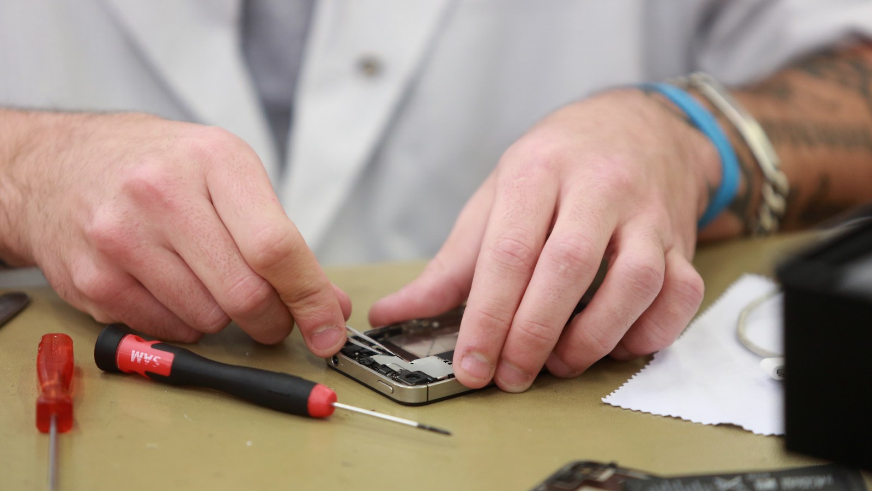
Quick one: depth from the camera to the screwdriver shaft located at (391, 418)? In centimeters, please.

41.9

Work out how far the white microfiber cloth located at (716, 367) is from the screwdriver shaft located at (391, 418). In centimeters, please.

15.4

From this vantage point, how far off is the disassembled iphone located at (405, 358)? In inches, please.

18.3

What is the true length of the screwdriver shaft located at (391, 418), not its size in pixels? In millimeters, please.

45

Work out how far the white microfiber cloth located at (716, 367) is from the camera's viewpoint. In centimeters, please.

48.4

